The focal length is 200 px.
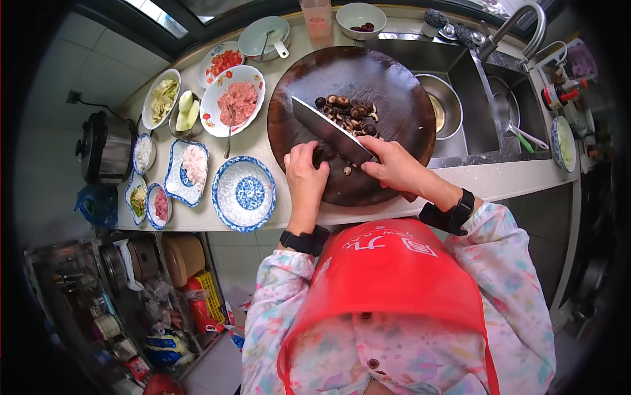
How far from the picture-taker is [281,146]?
435 mm

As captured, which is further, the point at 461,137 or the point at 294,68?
the point at 461,137

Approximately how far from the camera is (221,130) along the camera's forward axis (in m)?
0.45

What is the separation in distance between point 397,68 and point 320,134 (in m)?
0.27

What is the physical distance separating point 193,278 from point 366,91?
1.58 metres

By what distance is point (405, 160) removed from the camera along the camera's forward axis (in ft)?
0.90

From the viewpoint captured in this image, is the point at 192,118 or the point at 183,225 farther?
the point at 183,225

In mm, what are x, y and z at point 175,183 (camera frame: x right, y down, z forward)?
(-456, -24, 515)

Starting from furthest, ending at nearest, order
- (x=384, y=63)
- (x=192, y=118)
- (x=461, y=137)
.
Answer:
(x=461, y=137) → (x=192, y=118) → (x=384, y=63)

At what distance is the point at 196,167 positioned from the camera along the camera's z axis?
478mm

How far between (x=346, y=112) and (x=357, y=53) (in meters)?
0.18

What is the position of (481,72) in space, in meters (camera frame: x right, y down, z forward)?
(0.522, -0.386, 0.406)

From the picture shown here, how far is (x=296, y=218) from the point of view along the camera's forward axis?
13.47 inches

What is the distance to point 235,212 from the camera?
0.48m

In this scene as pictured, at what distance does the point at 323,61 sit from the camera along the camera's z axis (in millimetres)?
413

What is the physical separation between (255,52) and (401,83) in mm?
405

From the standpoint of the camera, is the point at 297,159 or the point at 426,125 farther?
the point at 426,125

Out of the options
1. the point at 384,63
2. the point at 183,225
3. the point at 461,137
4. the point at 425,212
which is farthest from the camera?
the point at 461,137

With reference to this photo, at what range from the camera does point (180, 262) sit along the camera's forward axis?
3.485 feet

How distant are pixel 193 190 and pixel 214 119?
0.704 ft

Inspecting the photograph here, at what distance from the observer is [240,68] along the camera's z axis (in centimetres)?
43.1

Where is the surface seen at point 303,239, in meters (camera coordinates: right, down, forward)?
(-0.028, 0.082, 0.331)

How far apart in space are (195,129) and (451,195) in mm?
650
